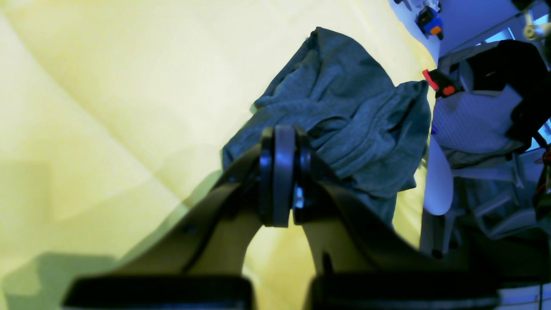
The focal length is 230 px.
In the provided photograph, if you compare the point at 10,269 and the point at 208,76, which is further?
the point at 208,76

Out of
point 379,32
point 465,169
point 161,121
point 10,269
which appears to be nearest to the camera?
point 10,269

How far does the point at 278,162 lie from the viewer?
0.09m

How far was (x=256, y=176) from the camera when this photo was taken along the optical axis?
92 mm

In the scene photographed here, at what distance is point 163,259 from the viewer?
53 millimetres

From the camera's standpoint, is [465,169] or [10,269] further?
[465,169]

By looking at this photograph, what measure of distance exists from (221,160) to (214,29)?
0.12 m

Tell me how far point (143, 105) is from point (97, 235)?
79mm

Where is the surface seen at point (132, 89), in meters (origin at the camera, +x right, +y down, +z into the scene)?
(-0.092, -0.043, 0.145)

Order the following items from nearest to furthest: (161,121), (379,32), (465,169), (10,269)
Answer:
(10,269) → (161,121) → (379,32) → (465,169)

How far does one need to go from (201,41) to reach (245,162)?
14.2cm

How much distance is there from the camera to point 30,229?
10.2 cm

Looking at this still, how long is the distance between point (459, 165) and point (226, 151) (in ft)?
5.74

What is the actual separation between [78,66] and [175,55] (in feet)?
0.20

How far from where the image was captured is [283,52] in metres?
0.25

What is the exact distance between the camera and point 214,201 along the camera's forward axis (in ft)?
0.24

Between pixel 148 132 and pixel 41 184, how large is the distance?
55 mm

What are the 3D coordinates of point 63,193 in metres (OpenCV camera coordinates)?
(-0.105, 0.017, 0.112)

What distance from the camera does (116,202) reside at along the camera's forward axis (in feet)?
0.40

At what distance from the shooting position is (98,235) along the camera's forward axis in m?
0.12

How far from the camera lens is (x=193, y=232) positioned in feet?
0.20

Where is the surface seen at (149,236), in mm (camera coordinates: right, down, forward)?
(-72, 43, 128)

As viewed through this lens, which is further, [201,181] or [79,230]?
[201,181]
